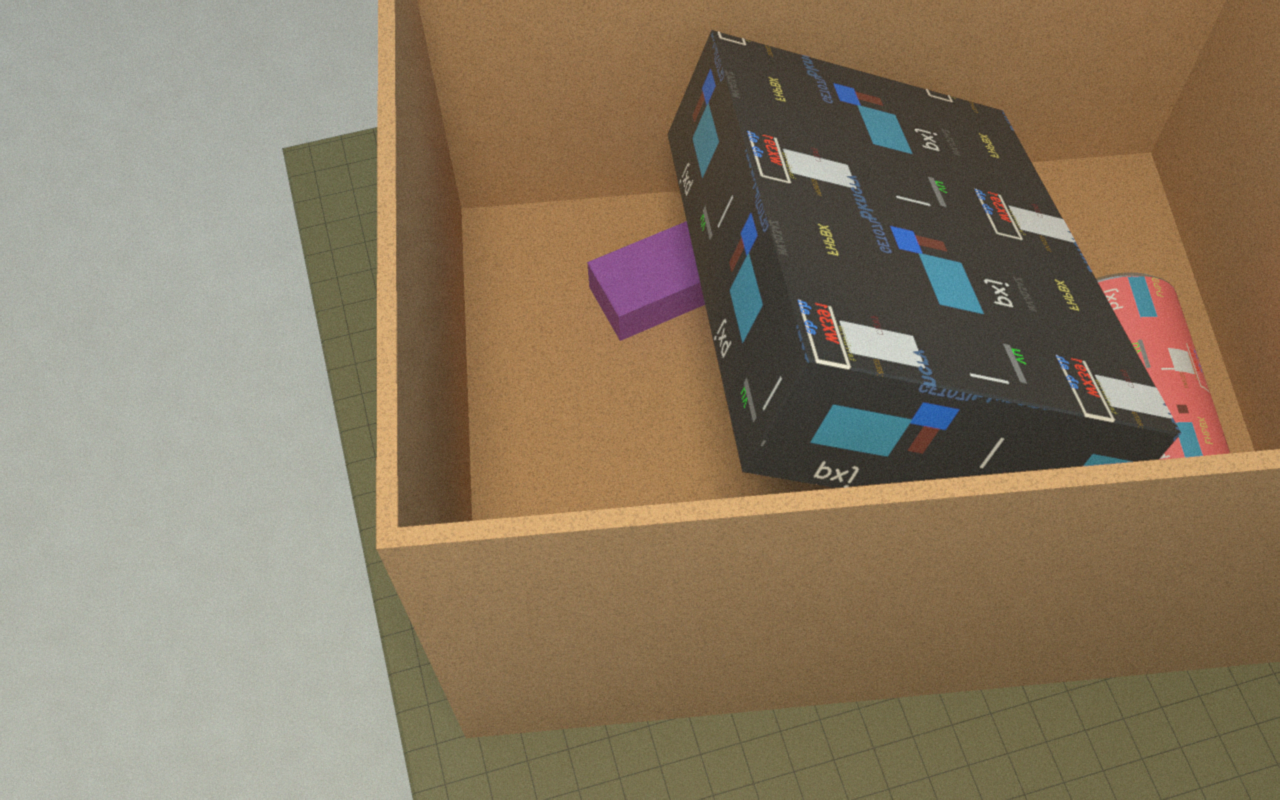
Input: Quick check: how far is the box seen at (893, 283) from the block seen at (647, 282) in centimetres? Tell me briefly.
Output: Somewhere around 19.9 cm.
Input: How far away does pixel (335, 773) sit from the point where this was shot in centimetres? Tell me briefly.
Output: Approximately 139.4 cm.
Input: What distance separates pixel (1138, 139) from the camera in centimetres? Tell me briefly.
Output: Looks like 75.2 cm.
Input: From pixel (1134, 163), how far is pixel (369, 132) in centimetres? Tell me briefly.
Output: About 43.3 cm, straight-line.
